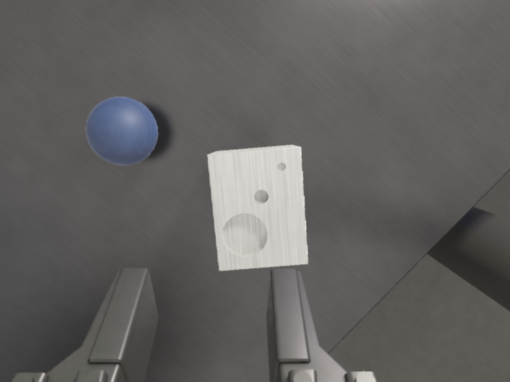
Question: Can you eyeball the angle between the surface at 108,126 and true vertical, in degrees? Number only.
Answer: 82

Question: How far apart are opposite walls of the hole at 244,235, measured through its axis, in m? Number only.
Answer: 0.03

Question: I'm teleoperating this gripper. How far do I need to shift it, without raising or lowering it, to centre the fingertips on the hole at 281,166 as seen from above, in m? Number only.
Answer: 0.05

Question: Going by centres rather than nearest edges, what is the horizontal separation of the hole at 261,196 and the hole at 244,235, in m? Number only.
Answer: 0.03

